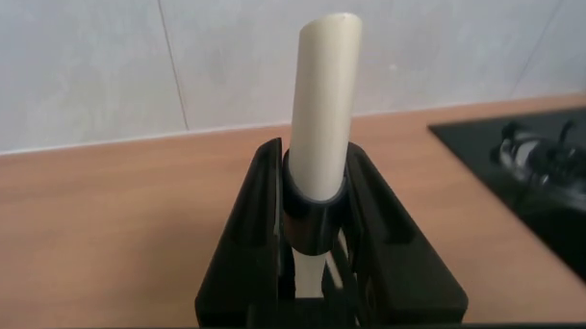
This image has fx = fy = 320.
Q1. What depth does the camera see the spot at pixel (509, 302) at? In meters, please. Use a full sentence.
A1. The camera is separated from the spot at pixel (509, 302) by 0.333 m.

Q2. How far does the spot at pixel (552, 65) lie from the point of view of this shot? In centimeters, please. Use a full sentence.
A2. The spot at pixel (552, 65) sits 65.8 cm from the camera.

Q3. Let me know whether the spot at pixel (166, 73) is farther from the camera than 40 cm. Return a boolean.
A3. True

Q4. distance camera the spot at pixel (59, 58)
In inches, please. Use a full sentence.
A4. Measured from the camera, the spot at pixel (59, 58) is 18.9 in away.

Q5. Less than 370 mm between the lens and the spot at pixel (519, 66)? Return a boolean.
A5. False

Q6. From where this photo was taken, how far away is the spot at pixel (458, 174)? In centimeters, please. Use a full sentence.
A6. From the viewpoint of this photo, the spot at pixel (458, 174) is 47.6 cm away.

